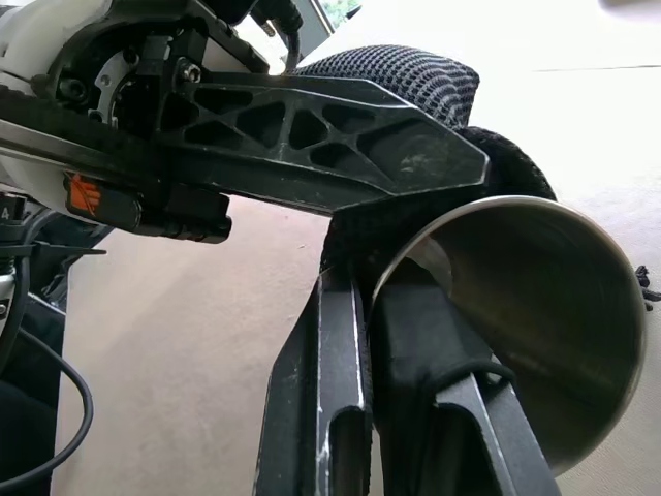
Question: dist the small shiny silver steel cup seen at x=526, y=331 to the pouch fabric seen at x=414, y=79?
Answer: They're about 2.7 inches apart.

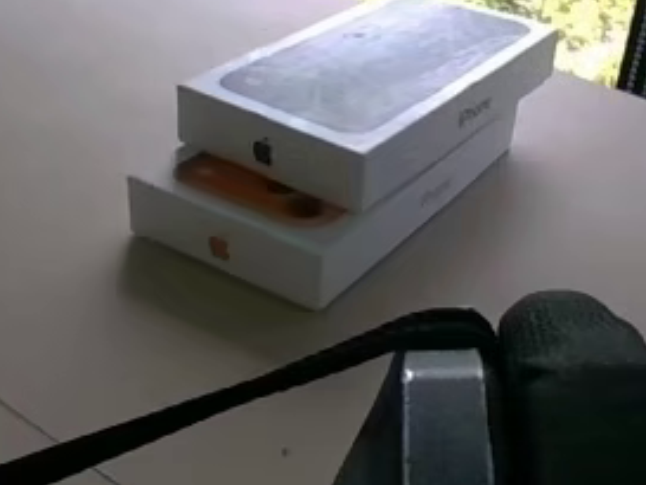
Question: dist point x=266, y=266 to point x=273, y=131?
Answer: They're about 2.1 inches apart.

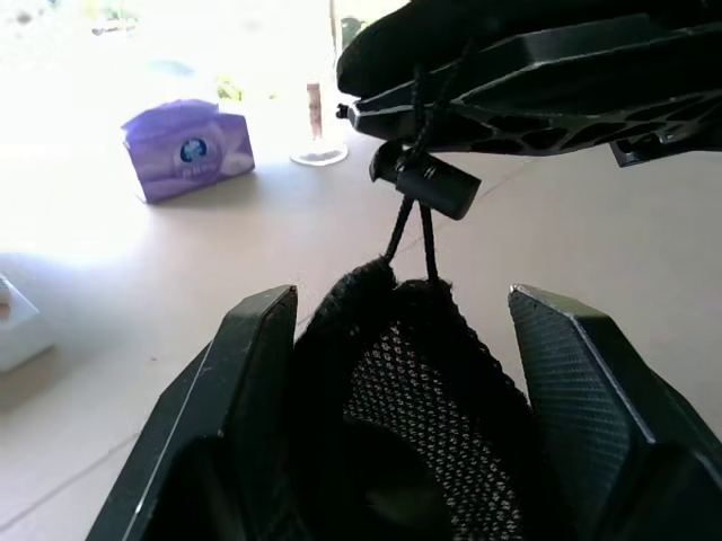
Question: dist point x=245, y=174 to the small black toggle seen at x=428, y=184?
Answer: They're about 16.3 inches apart.

